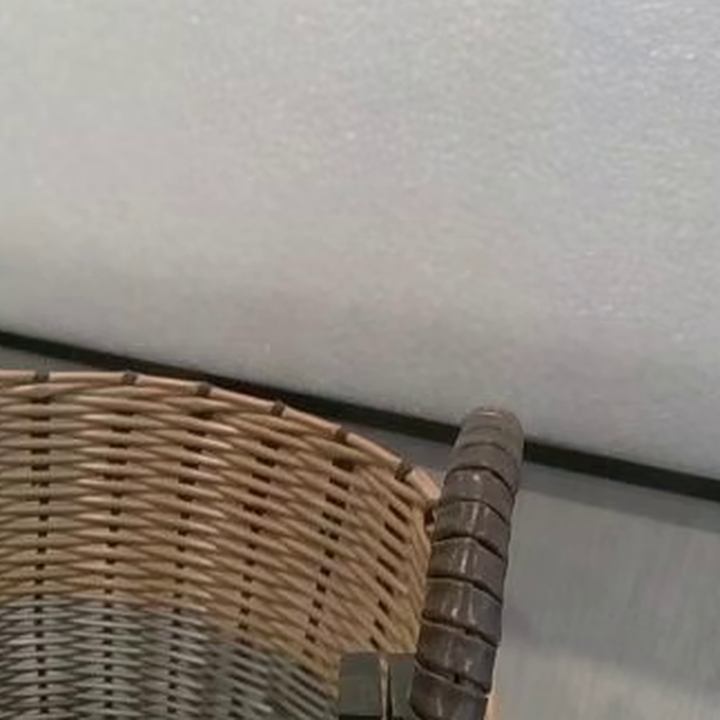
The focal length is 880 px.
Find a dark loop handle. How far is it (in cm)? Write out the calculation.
Location: (460, 636)
Edge pixels: (424, 614), (501, 626)
Apparent size = √((501 − 424)² + (626 − 614)²) = 78 px
Real size ≈ 1.1 cm
Distance = focal length × real size / apparent size = 880 × 1.1 / 78 = 12.4 cm
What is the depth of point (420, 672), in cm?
13.0
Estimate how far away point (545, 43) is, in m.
0.379
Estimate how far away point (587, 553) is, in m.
0.468
